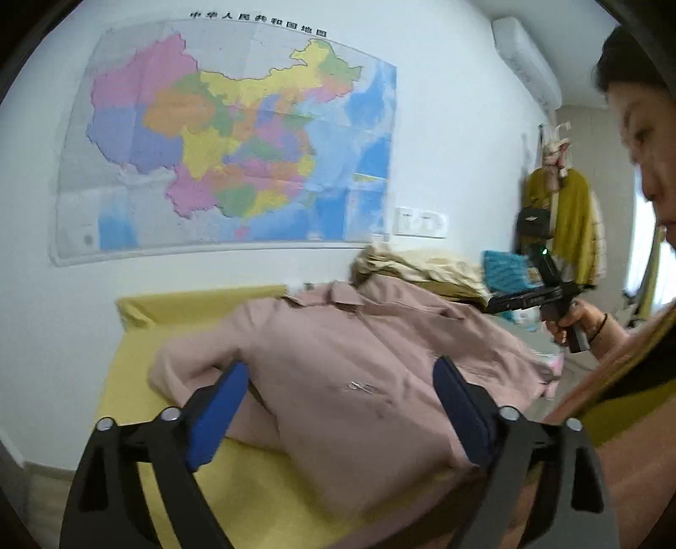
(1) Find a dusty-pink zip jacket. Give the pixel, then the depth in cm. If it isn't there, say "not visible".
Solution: (347, 363), 37.2 centimetres
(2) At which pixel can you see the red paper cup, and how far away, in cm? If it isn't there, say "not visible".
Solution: not visible
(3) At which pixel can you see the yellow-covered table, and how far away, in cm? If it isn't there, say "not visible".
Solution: (127, 363), 28.9 centimetres
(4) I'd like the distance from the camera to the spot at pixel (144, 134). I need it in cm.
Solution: Roughly 35.7 centimetres from the viewpoint.
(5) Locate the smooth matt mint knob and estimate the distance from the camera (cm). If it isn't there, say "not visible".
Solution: not visible
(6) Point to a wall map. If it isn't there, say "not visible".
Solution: (228, 139)
